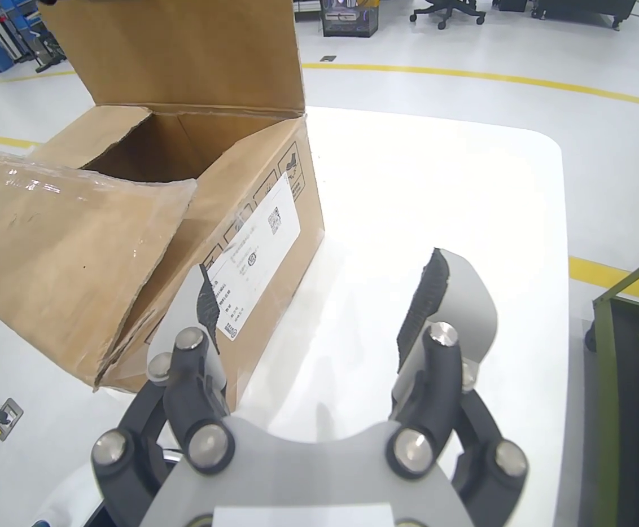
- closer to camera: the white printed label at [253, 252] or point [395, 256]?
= white printed label at [253, 252]
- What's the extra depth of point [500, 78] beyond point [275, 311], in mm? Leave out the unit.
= 1420
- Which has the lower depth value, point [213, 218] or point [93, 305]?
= point [93, 305]
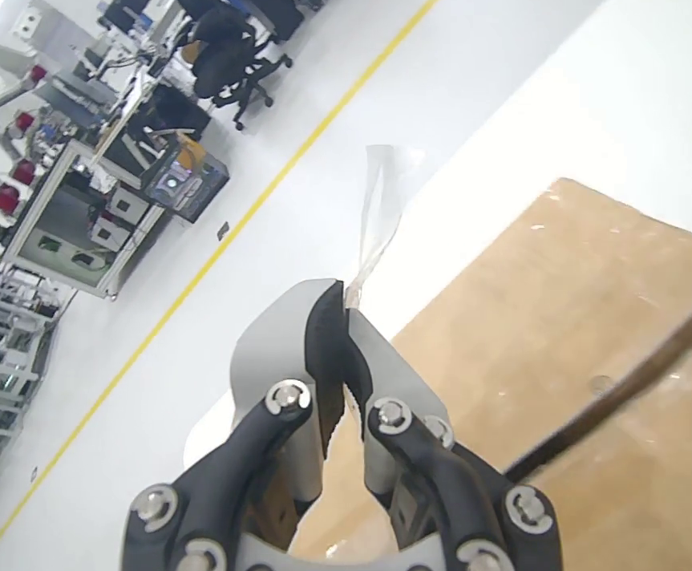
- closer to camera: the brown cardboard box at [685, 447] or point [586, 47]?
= brown cardboard box at [685, 447]
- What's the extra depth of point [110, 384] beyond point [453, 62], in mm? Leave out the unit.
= 869
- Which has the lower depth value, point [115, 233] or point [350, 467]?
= point [350, 467]
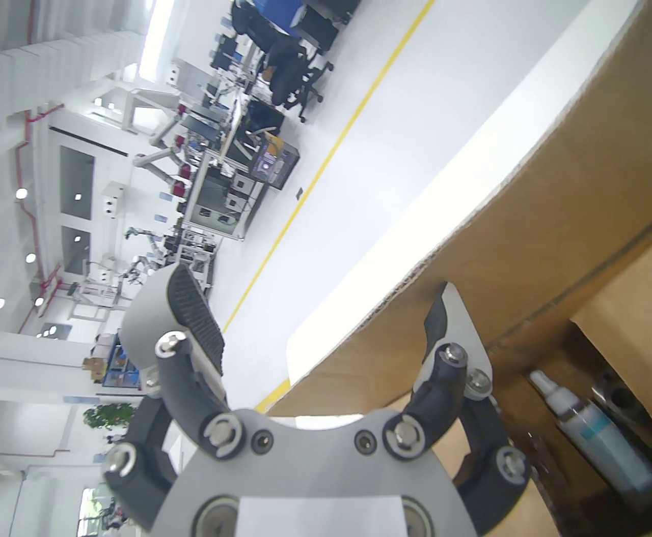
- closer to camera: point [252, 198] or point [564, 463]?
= point [564, 463]
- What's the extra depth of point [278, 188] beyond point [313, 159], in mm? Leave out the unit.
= 463
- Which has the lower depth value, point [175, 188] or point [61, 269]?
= point [175, 188]
